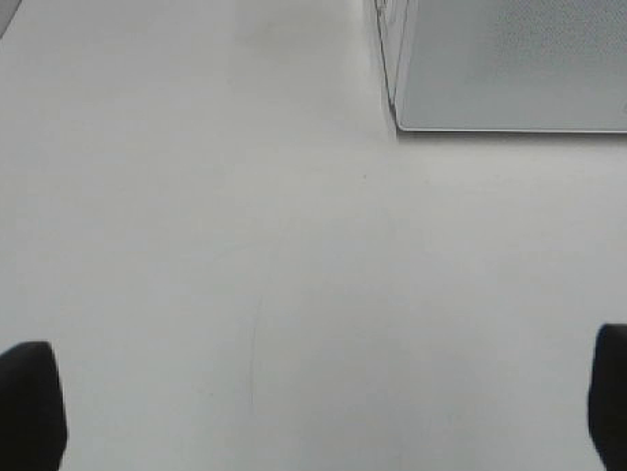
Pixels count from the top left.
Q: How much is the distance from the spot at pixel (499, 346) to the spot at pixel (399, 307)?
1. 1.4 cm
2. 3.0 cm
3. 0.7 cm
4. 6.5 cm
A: 4
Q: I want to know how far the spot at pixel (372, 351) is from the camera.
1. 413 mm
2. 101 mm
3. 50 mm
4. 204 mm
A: 1
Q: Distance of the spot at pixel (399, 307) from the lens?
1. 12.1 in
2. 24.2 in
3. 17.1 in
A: 3
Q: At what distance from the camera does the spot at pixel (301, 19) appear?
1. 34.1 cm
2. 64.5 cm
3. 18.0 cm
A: 2
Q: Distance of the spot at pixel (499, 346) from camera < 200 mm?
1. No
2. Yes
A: 1
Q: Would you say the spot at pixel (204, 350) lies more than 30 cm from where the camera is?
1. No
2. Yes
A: 2
